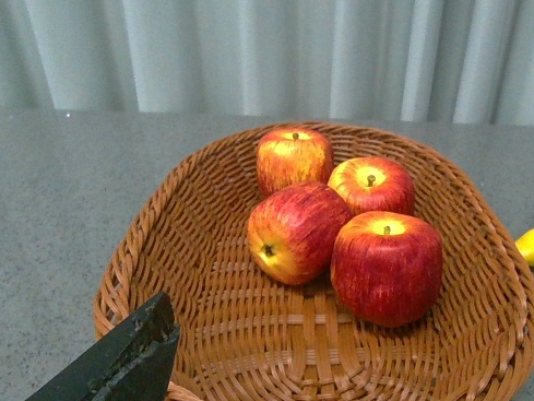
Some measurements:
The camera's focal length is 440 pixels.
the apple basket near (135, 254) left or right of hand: Left.
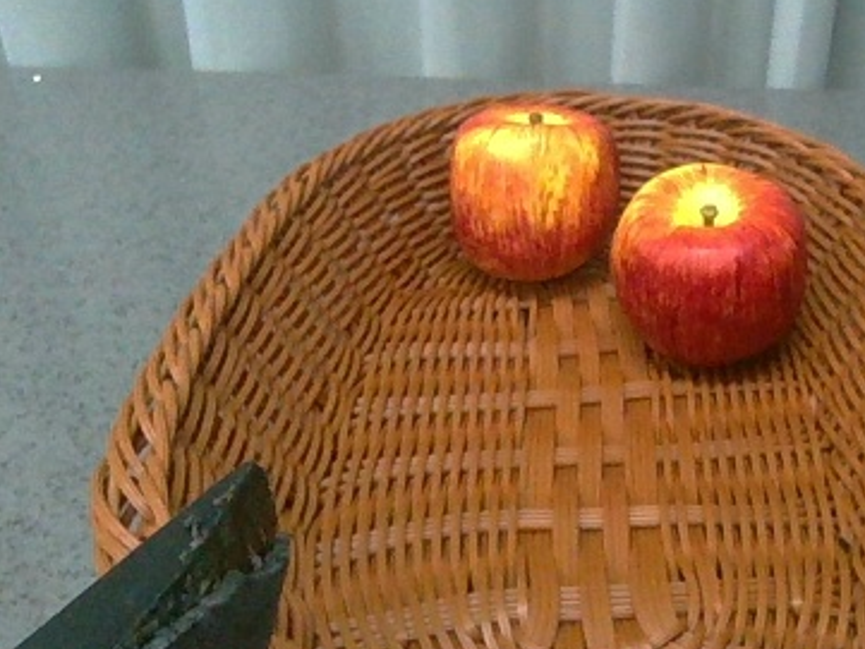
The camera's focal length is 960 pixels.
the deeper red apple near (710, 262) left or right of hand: Right.
